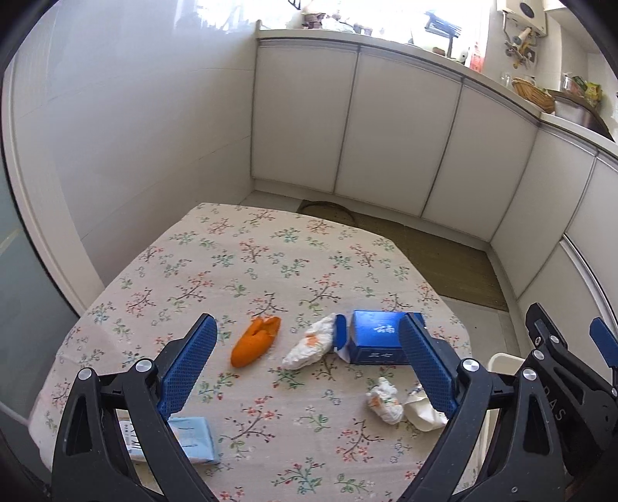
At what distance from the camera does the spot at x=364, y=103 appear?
73.7 centimetres
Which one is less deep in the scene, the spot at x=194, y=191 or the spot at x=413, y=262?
The spot at x=194, y=191
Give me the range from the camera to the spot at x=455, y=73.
55.1 centimetres
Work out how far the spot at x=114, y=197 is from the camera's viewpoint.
39.1 centimetres
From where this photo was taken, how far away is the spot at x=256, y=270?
36.8 centimetres
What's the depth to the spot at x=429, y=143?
75.7 centimetres
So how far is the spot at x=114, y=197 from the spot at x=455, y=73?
110.7 centimetres
